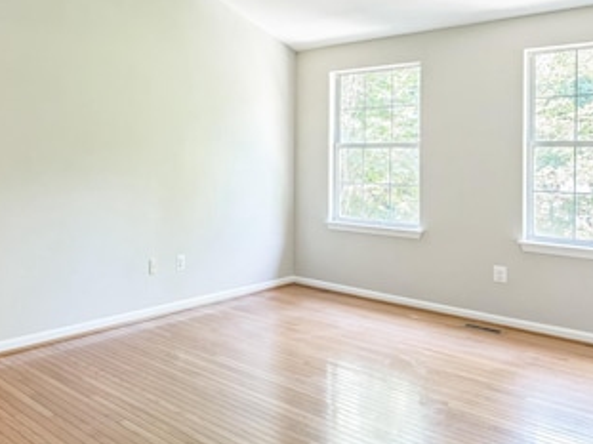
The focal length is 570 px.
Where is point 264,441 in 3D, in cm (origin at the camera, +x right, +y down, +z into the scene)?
(-17, 99, 271)

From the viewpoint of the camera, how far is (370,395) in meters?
3.36

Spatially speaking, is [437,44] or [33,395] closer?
[33,395]

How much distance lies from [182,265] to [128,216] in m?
0.74

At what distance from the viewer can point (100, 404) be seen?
291 cm

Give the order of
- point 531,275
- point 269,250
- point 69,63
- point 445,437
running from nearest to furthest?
point 445,437 → point 69,63 → point 531,275 → point 269,250

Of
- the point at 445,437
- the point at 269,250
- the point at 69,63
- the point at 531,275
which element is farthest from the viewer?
the point at 269,250

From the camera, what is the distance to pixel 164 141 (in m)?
4.46

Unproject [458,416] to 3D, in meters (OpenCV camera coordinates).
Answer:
(0.76, 0.96, 3.19)

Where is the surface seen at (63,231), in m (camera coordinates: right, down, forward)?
(-1.63, 0.08, 3.75)

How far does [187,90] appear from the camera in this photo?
15.2ft

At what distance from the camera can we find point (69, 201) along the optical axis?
377 cm

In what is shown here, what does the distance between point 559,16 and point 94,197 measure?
368 cm

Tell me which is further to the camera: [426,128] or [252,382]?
[426,128]

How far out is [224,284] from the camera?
521 centimetres

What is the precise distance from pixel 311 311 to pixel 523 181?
1.93 m

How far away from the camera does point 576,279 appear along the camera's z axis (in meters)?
4.66

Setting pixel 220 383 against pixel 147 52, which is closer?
pixel 220 383

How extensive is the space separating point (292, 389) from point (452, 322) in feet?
6.68

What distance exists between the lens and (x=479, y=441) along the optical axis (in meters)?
2.93

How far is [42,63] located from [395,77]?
3188 millimetres

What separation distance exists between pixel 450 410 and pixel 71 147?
9.20ft

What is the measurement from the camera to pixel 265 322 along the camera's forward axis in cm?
462
